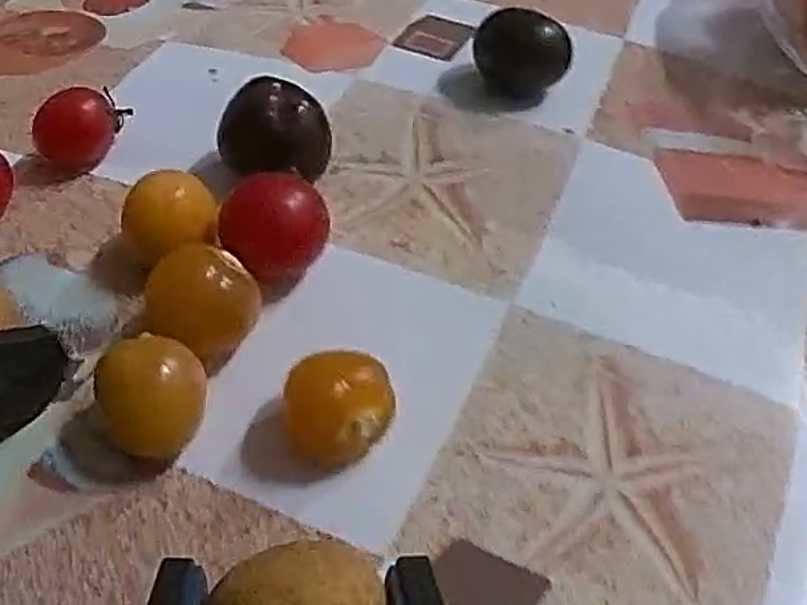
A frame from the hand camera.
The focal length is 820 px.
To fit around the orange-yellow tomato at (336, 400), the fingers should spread 2.0 cm.
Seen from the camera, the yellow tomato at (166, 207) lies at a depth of 16.8 cm.
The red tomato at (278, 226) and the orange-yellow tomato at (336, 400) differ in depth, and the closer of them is the orange-yellow tomato.
